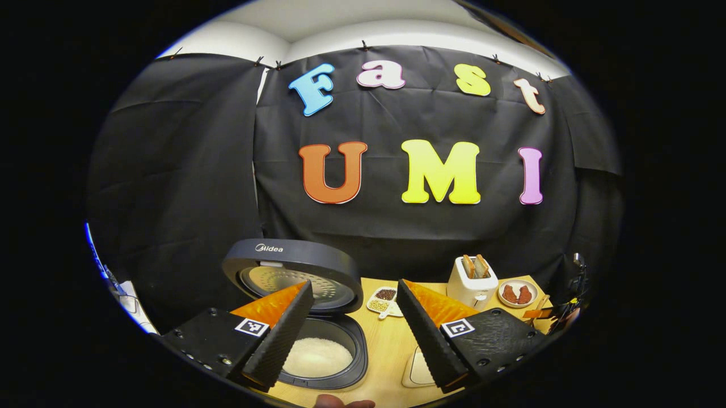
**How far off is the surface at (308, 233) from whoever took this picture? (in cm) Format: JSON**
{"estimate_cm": 83.2}

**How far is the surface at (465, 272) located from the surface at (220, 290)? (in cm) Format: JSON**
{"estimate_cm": 104.4}

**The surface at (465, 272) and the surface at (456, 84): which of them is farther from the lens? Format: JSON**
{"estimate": "surface at (456, 84)"}

